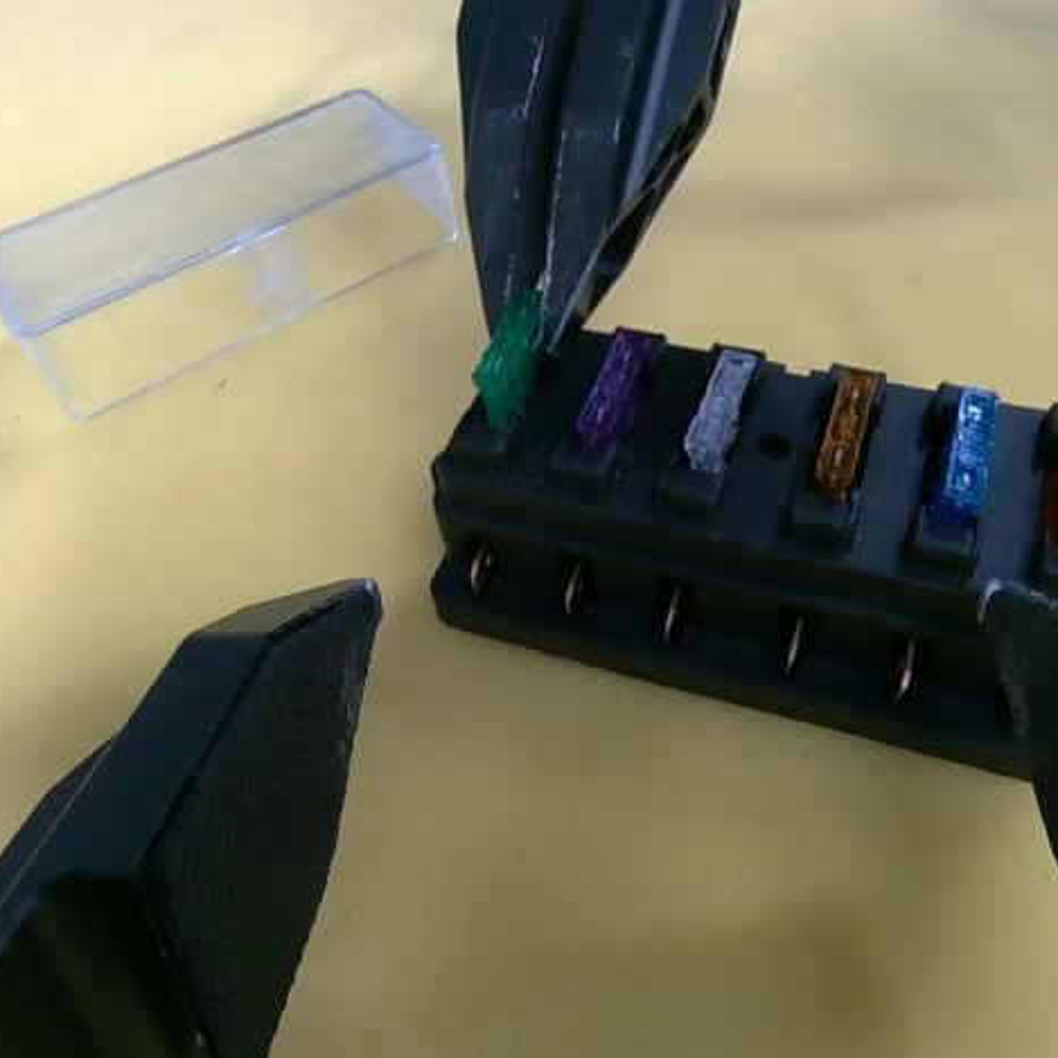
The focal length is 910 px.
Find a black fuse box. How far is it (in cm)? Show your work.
Location: (736, 585)
Edges: (746, 702), (831, 370)
Apparent span = sqrt((831 - 746)^2 + (702 - 370)^2) = 343 px
Real span ≈ 4.9 cm
Depth = focal length * real span / apparent span = 910 * 4.9 / 343 = 13.0 cm
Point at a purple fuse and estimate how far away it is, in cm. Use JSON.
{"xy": [610, 411], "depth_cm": 12.5}
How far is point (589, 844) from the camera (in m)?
0.121
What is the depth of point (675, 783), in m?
0.126
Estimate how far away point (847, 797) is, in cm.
12.3
